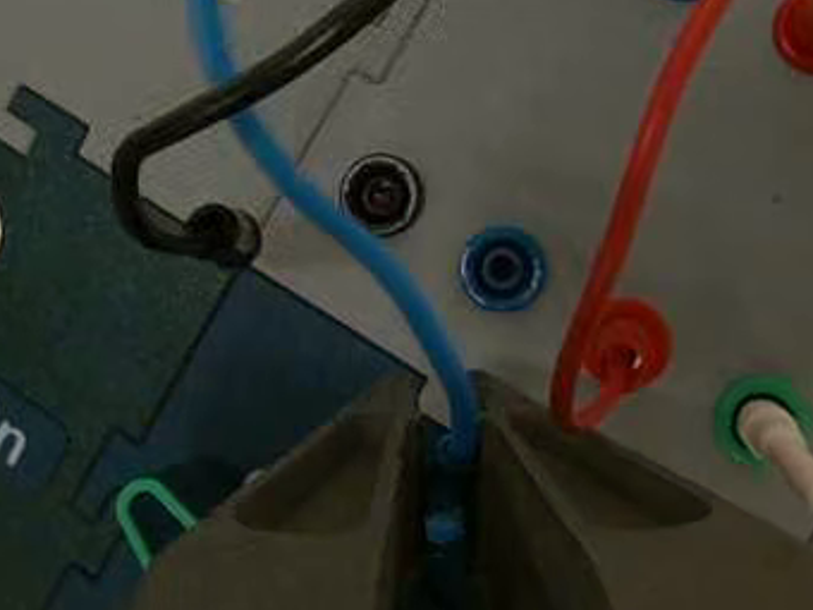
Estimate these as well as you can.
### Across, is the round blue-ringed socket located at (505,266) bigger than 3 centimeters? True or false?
false

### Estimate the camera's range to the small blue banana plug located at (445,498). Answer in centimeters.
12.9

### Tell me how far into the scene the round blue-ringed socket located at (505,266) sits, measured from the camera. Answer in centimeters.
16.3

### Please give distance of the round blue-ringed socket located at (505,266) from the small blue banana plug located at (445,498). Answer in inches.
1.8

